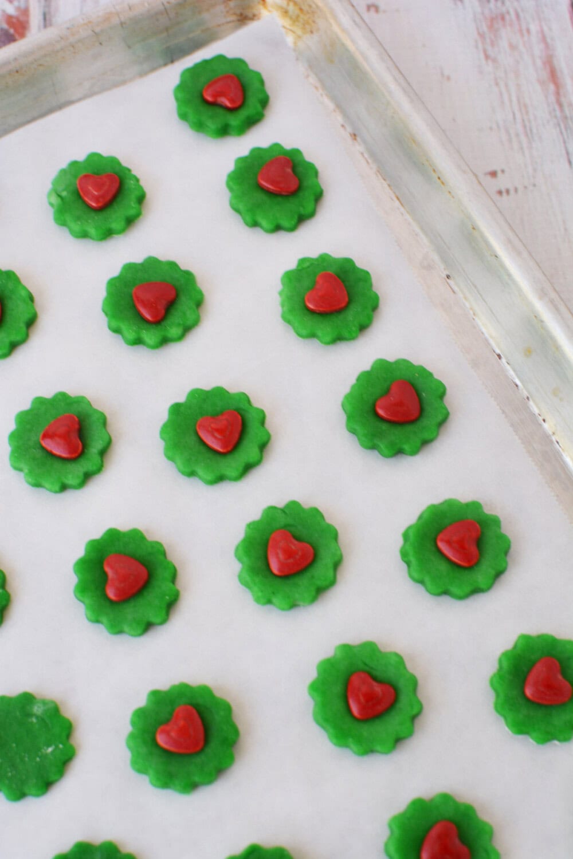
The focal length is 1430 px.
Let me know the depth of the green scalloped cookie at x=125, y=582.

47.8 centimeters.

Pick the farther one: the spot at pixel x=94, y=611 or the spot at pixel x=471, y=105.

The spot at pixel x=471, y=105.

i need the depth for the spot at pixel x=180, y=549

49.0 centimeters.

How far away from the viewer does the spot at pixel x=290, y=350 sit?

52.0 centimeters.

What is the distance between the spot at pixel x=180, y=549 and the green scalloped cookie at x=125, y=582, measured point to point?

2.3 centimeters.

